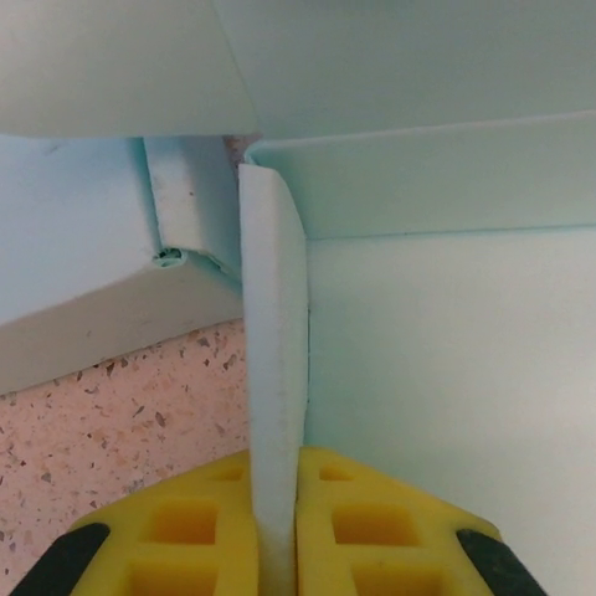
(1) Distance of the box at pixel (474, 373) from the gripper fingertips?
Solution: The gap is 0.044 m.
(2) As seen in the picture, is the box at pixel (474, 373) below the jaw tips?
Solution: No.
